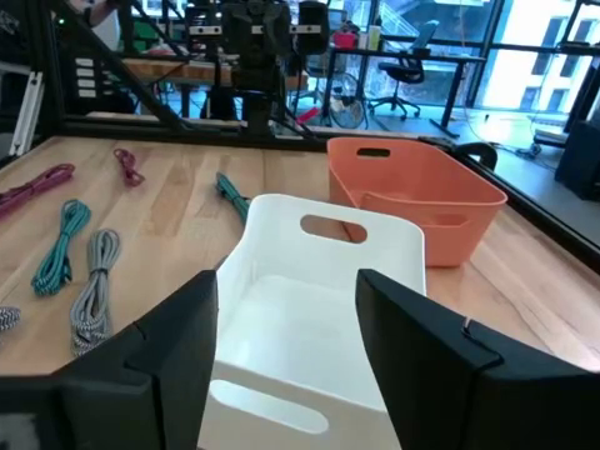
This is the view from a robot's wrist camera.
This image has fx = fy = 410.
Question: Quick one: fingertip distance to the white bin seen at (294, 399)?
Answer: About 0.095 m.

